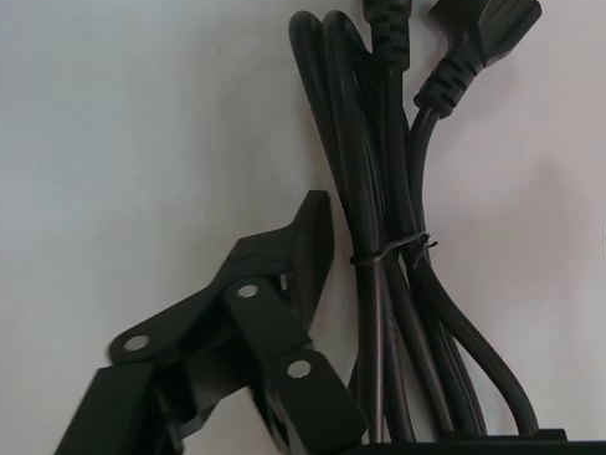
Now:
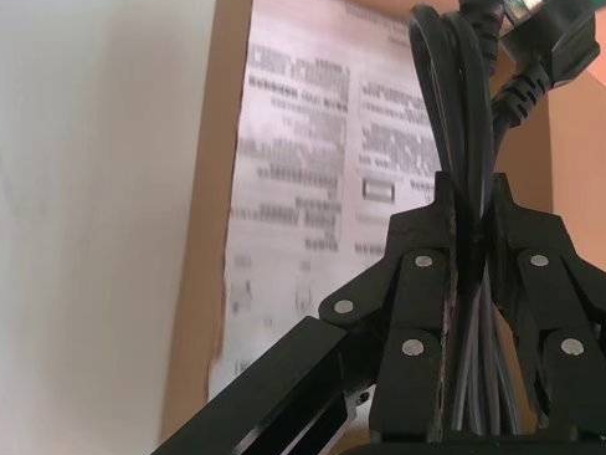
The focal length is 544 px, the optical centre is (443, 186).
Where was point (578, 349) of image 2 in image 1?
on the gripper
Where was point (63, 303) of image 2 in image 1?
out of view
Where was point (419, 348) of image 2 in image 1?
on the gripper
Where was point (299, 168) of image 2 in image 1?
out of view
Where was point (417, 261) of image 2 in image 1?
on the gripper
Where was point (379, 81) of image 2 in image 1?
out of view
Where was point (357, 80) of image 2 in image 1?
out of view
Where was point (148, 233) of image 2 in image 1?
out of view
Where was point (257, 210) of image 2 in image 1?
out of view
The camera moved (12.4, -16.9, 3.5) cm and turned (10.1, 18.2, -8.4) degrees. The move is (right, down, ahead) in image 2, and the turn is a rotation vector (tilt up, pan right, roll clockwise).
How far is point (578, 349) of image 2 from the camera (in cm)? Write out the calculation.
Same point in image 1: it moves with the camera, so can't triangulate
Depth ≈ 8.6 cm
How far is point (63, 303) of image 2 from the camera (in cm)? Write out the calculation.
Same point in image 1: out of view, so can't triangulate
Depth ≈ 20.7 cm
